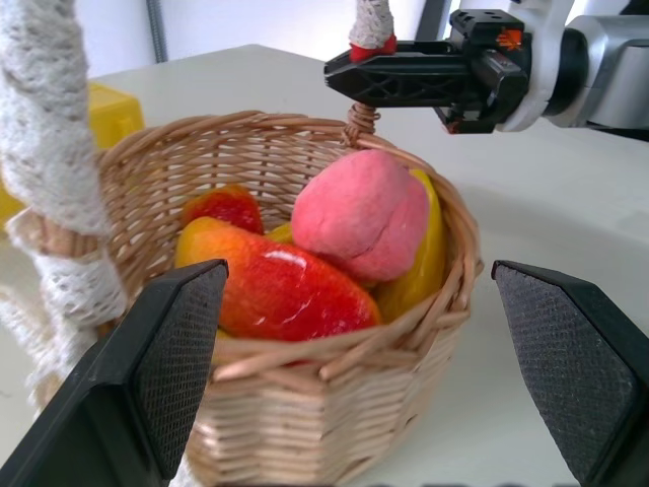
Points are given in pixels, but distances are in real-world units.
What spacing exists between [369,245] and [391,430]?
3.26 inches

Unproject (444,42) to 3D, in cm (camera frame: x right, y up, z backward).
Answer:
(7.2, 12.1, -23.7)

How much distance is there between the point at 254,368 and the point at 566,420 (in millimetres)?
81

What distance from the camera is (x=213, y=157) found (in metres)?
0.26

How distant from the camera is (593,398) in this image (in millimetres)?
66

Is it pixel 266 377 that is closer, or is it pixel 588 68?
pixel 266 377

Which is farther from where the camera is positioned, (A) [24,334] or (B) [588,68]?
(B) [588,68]

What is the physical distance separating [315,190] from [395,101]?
2.78 inches

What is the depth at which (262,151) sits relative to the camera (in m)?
0.27

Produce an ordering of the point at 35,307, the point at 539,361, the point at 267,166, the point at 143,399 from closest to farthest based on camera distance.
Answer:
the point at 143,399, the point at 539,361, the point at 35,307, the point at 267,166

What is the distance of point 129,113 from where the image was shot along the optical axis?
1.139 ft

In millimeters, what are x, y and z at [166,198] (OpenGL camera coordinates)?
(-99, 29, -251)

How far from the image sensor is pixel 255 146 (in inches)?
10.68

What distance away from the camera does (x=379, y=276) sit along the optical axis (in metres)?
0.19

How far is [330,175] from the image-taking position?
18.9 cm

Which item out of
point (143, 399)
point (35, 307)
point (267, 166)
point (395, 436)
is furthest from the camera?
point (267, 166)

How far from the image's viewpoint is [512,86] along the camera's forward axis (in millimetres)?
192

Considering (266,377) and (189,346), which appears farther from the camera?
(266,377)

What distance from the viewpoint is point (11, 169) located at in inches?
3.53

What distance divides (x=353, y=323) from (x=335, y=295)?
14 mm

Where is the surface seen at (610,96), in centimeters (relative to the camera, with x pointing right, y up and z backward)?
(15.5, 8.1, -21.4)

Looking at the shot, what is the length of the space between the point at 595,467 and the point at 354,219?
0.12 metres

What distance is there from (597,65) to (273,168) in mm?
199
